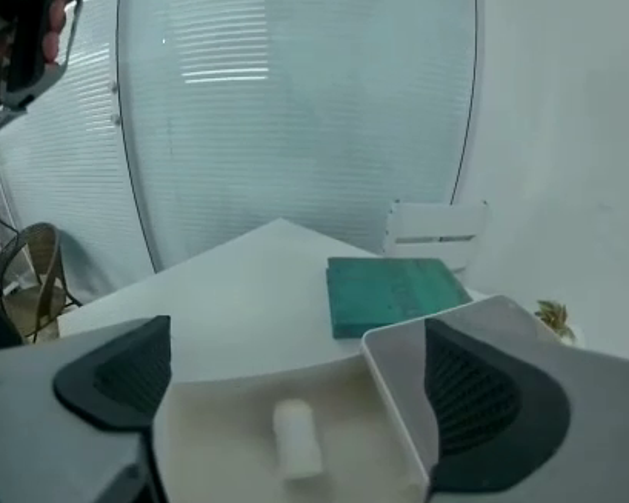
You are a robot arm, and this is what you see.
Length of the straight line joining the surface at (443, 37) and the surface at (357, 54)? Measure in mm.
259 millimetres.
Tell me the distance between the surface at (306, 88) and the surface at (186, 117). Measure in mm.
376 millimetres.
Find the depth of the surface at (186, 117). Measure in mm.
562 millimetres.
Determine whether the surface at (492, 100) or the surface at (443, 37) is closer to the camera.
The surface at (443, 37).
